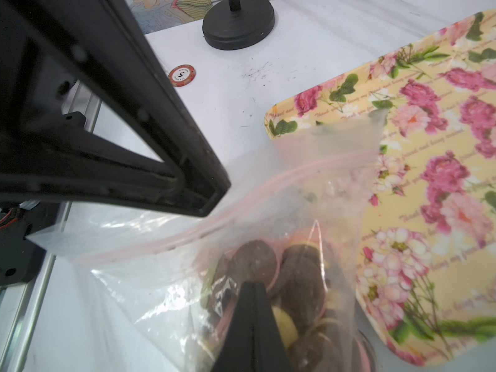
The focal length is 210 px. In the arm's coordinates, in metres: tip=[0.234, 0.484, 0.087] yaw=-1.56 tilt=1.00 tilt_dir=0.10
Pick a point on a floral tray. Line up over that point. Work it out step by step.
Floral tray: at (456, 276)
Going straight down, the gripper lands at: (265, 302)
Error right in the picture ≈ 0.127 m
Error up in the picture ≈ 0.014 m
Picture right, in the arm's axes = (cos(yaw), sin(yaw)) = (cos(-1.56), sin(-1.56)) = (0.011, -1.000)
Picture up, in the arm's axes = (-sin(yaw), cos(yaw)) = (1.000, 0.011)
Move = error right × picture right + error up × picture up = 0.127 × (0.011, -1.000) + 0.014 × (1.000, 0.011) = (0.015, -0.127) m
Target = tip + move = (0.234, 0.484) + (0.015, -0.127) = (0.249, 0.357) m
Length of the move = √(0.015² + (-0.127)²) = 0.128 m
Lined up before moving (within 0.02 m)? 0.128 ≥ 0.02, so no
